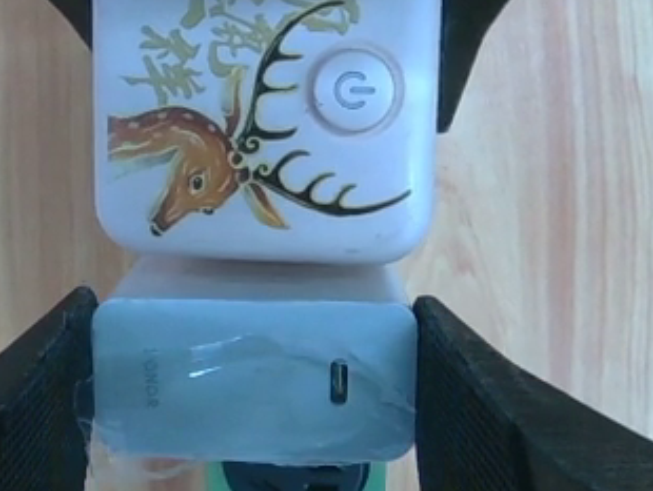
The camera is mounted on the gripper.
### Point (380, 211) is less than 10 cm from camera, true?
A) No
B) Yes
A) No

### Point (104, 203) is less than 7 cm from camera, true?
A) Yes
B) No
B) No

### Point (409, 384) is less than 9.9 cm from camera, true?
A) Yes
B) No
B) No

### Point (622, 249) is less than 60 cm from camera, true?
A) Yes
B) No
A) Yes

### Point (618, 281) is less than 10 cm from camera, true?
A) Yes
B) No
B) No

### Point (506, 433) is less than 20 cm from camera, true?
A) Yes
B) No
A) Yes

